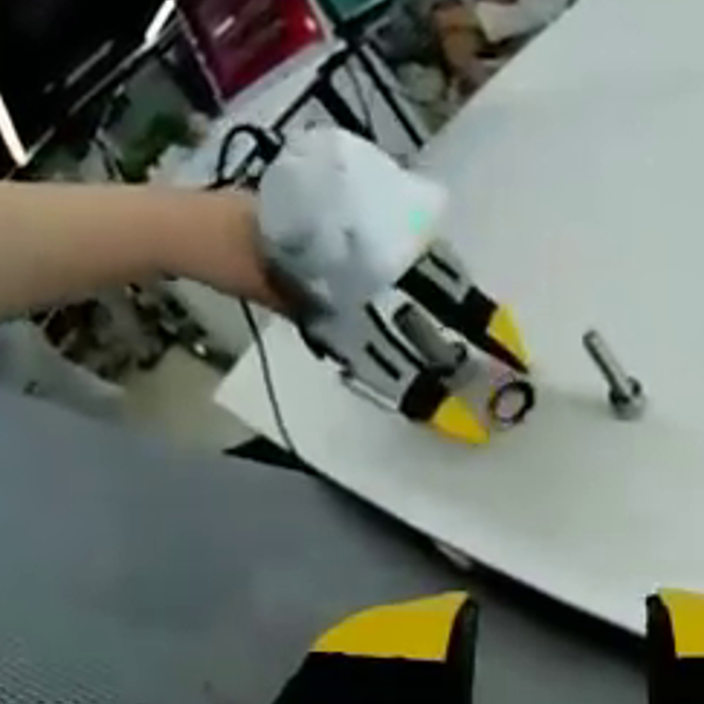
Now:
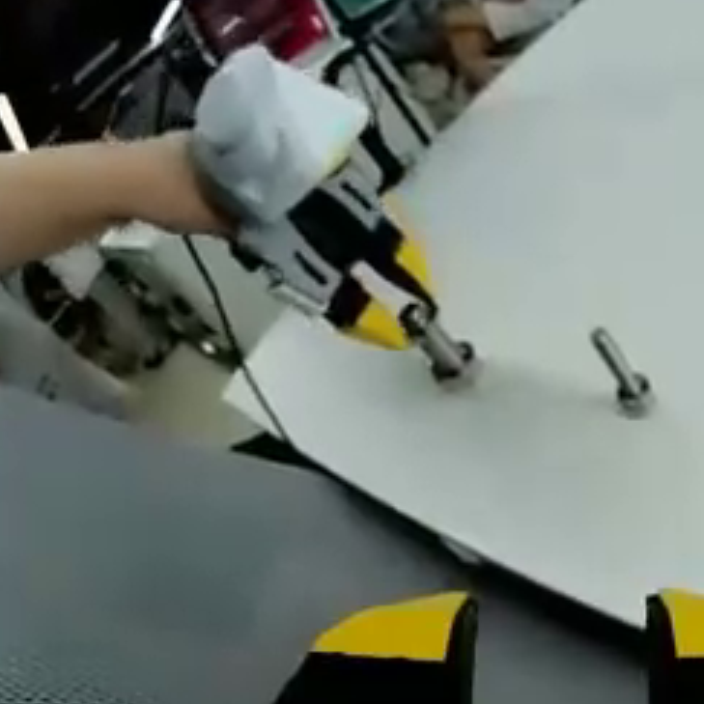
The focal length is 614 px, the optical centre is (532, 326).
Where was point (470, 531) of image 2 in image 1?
[464, 536]
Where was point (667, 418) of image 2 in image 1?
[658, 420]
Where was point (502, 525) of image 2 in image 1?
[496, 529]
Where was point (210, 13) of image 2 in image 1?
[203, 13]
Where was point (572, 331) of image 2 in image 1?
[565, 334]
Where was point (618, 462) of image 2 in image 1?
[611, 465]
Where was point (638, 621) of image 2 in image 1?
[636, 624]
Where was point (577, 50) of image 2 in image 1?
[572, 53]
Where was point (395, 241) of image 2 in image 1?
moved
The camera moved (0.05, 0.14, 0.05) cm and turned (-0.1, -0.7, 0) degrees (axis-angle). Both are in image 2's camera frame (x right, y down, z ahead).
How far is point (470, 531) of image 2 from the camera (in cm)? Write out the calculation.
Same point in image 1: (464, 536)
Lens distortion: too large to triangulate
Depth by eye: about 33.1 cm
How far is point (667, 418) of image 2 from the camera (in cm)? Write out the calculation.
Same point in image 1: (658, 420)
Lens distortion: small
Without the rotation = (658, 420) rotated by (0.1, 0.7, 0) degrees = (666, 419)
Shift in x = 666 - 667 = -1 px, too small to triangulate
Depth by eye: about 32.0 cm
